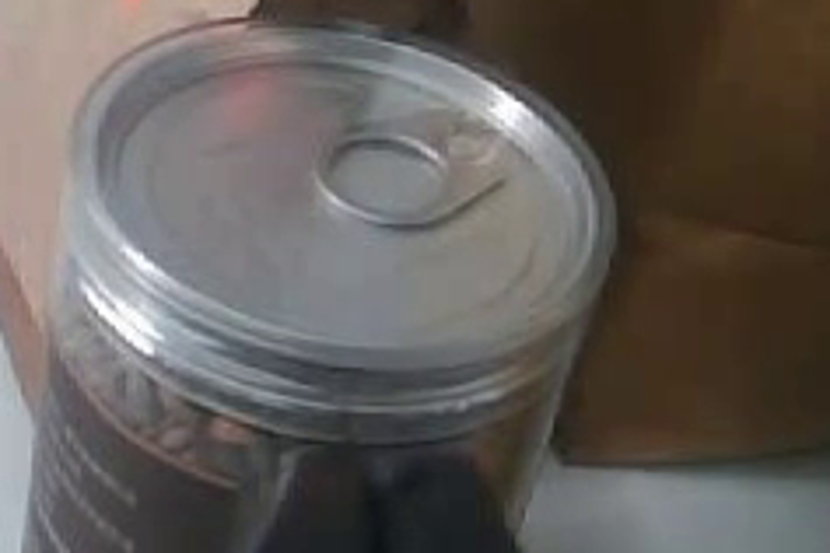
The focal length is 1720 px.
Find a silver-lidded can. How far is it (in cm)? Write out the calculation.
Position in the image: (337, 236)
Edge pixels: (44, 399), (537, 458)
Size in pixels = √((537 - 44)² + (458 - 399)²) = 497 px
Actual size ≈ 6.5 cm
Distance = focal length × actual size / size in pixels = 1720 × 6.5 / 497 = 22.5 cm
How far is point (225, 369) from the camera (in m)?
0.203
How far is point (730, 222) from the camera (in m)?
0.297
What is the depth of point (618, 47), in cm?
30.5
